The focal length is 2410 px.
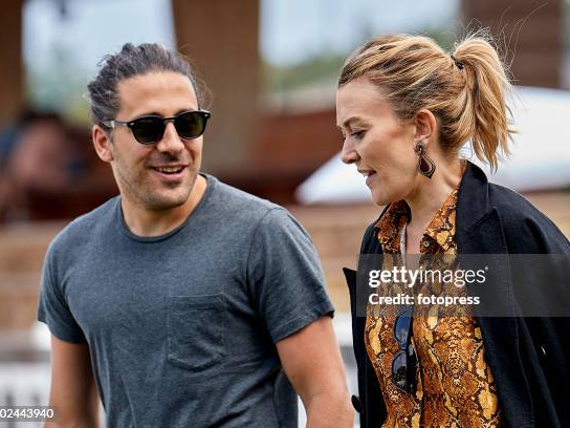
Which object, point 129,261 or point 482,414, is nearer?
point 482,414

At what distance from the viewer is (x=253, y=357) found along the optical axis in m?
5.92

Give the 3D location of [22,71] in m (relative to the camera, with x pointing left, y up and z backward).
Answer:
(3.36, 1.82, -30.85)

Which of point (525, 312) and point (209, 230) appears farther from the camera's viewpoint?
point (209, 230)

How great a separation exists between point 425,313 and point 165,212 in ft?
4.44

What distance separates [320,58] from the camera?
4843cm

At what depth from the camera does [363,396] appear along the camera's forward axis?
17.8 feet

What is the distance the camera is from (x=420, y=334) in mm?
4940

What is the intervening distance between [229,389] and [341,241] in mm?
15175

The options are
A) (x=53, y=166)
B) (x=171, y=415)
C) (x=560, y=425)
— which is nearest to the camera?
(x=560, y=425)

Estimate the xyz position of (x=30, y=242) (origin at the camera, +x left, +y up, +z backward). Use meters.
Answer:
(2.32, -0.26, -22.03)

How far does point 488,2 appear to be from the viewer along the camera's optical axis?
25.5 meters

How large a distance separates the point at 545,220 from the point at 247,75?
23325 millimetres

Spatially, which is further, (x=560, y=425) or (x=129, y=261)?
(x=129, y=261)

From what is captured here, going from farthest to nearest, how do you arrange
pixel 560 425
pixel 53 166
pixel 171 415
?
pixel 53 166 > pixel 171 415 > pixel 560 425

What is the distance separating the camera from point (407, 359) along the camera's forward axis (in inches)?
196

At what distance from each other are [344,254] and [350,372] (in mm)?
7473

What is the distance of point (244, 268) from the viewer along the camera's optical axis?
231 inches

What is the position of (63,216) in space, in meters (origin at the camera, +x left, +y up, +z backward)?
(2.48, -0.03, -26.92)

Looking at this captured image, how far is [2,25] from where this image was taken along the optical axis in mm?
30552

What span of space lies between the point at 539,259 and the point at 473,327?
7.8 inches

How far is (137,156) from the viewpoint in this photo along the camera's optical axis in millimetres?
6182

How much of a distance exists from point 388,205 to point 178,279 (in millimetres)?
700
